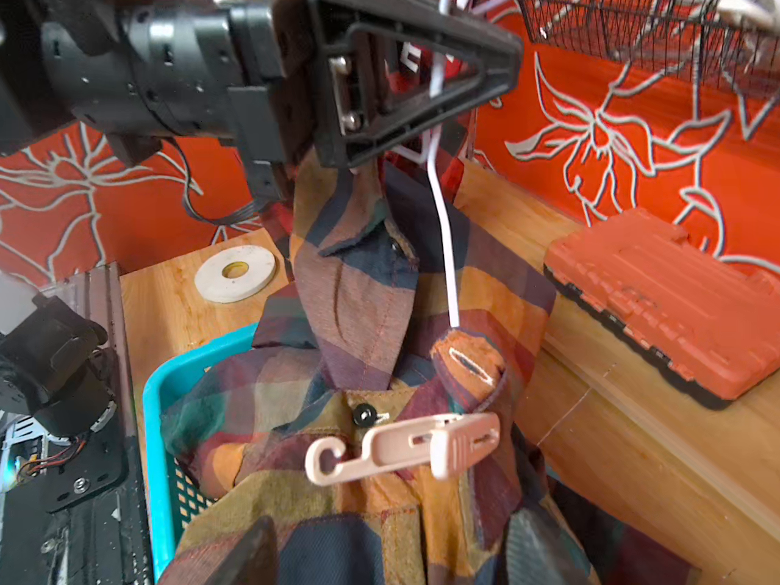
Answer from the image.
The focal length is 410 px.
The black button near column 362, row 415 lies roughly 12.5 centimeters from the fingertips.
Projected onto the approach axis, the distance from the fingertips to the dark plaid shirt near column 349, row 578 comes to 3.0 centimeters.
From the hand's current position, the dark plaid shirt near column 349, row 578 is to the left.
From the hand camera's perspective, the dark plaid shirt near column 349, row 578 is offset from the gripper centerline by 6.5 centimeters down.
